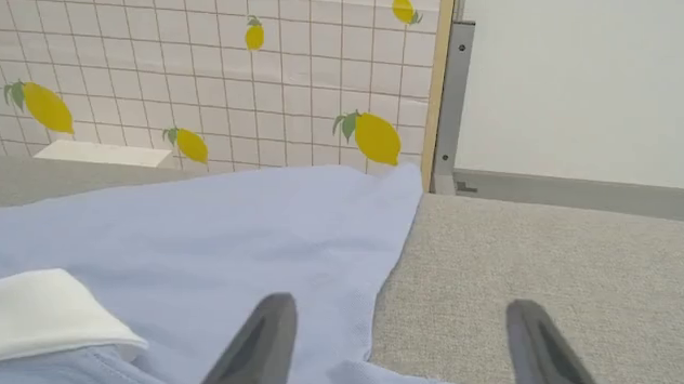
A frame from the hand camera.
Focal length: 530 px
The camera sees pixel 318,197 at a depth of 41 cm.
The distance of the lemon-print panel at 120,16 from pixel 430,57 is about 50 cm.
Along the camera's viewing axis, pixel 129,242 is 33 cm out.
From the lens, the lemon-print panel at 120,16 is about 92 cm away.
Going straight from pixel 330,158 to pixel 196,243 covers 66 cm.
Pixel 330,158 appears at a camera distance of 98 cm.
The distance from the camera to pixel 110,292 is 29 cm.
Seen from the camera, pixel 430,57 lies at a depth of 88 cm.
